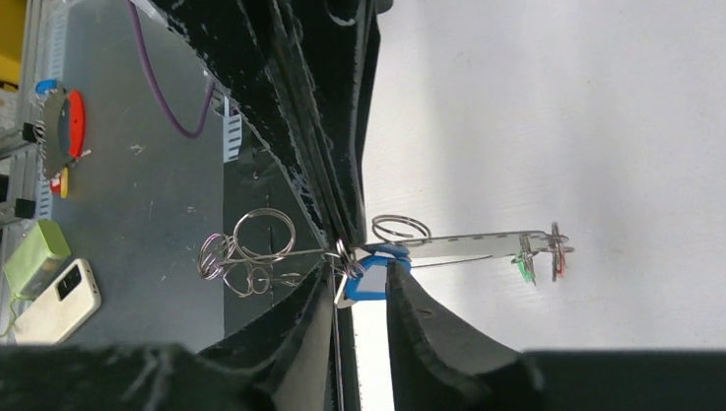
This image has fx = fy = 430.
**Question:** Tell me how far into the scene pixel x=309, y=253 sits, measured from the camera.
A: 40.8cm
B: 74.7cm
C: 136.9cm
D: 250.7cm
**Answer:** A

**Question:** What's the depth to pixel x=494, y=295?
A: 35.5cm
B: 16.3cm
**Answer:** A

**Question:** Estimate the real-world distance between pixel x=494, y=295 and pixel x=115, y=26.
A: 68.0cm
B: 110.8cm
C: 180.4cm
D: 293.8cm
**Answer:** A

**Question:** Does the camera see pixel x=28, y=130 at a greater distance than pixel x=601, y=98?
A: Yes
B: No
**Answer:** A

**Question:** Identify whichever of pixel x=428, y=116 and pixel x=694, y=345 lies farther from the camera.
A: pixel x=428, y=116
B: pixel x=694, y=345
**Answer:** A

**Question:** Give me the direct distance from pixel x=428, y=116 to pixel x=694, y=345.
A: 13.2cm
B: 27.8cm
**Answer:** B

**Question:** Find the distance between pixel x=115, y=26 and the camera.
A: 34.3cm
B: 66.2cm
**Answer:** B

